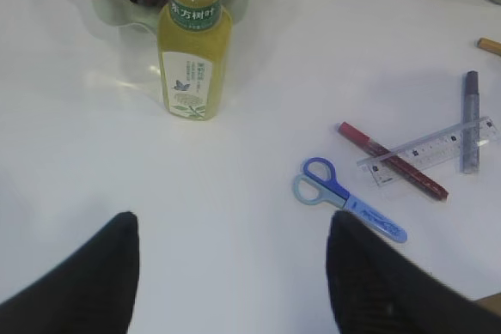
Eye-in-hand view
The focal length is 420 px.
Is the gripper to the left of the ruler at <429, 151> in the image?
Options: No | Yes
Yes
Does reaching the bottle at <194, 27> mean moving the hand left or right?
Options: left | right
left
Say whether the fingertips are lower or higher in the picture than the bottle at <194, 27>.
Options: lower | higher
lower
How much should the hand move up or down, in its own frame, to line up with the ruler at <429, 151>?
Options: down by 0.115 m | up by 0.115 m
down by 0.115 m
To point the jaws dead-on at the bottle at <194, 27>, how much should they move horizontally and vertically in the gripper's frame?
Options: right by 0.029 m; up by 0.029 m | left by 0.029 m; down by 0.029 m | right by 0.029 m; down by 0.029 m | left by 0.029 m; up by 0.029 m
left by 0.029 m; up by 0.029 m
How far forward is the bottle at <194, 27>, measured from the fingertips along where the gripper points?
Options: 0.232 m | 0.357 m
0.232 m
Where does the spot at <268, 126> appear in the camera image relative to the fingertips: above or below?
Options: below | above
above
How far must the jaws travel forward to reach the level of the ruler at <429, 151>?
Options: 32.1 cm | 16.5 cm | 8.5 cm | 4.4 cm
32.1 cm
